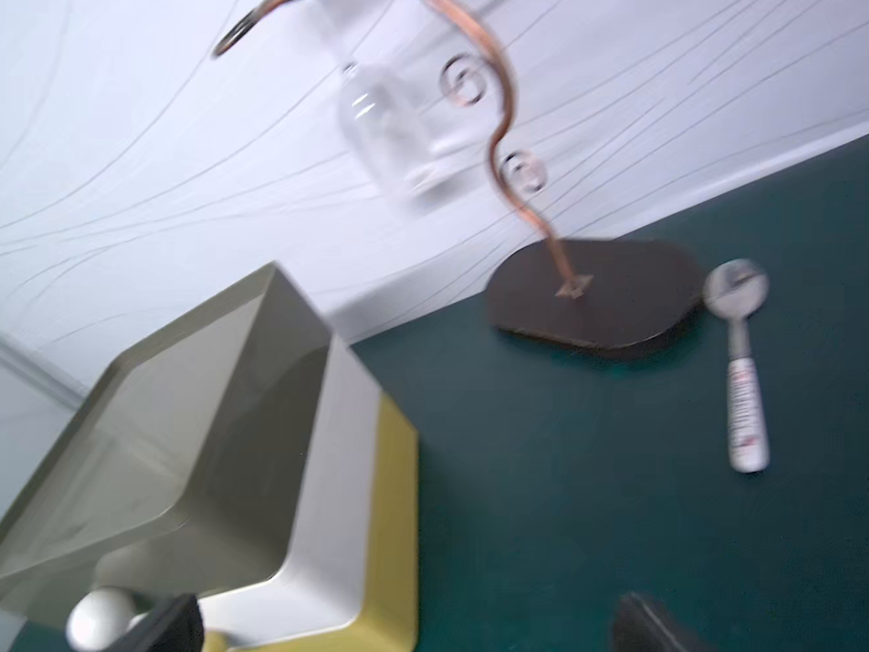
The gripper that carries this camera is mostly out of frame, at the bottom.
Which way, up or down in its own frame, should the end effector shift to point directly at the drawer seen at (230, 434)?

down

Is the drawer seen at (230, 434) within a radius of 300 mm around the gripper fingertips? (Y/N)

Y

